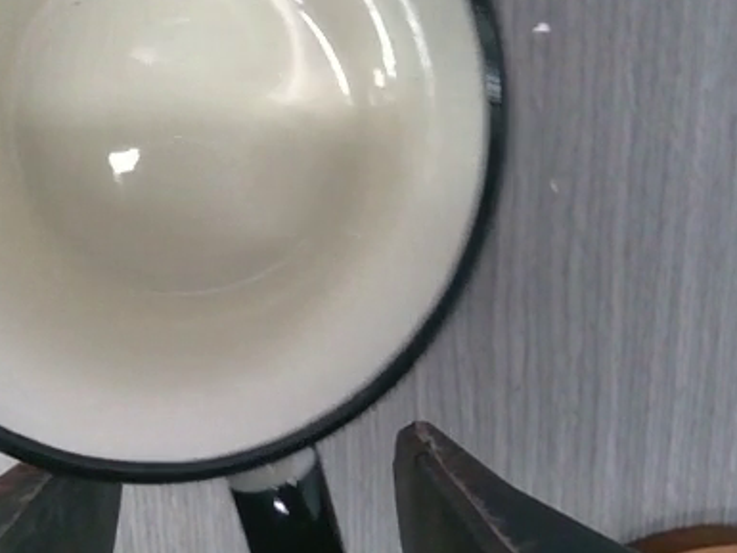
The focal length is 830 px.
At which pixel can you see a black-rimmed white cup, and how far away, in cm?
(140, 154), 12.2 cm

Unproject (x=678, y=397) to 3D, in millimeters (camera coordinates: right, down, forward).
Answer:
(81, 32, 227)

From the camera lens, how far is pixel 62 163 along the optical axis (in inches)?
4.71

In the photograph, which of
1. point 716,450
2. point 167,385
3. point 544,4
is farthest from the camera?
point 716,450

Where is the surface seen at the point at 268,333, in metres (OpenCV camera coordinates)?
(-0.014, 0.008, 0.116)

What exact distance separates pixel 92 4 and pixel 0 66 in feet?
0.051

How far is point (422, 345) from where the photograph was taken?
110mm

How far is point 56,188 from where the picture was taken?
12.0cm

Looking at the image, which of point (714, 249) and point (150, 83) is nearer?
point (150, 83)

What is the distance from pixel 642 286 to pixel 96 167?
0.486ft

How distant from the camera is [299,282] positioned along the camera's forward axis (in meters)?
0.120

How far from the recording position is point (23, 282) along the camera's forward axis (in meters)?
0.112

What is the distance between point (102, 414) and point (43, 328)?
0.015 metres

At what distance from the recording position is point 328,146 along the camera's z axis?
12.2 cm

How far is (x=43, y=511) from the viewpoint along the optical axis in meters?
0.094

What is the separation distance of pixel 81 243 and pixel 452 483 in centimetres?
6.4

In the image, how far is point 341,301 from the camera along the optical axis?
0.115 m

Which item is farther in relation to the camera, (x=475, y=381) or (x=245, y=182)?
(x=475, y=381)
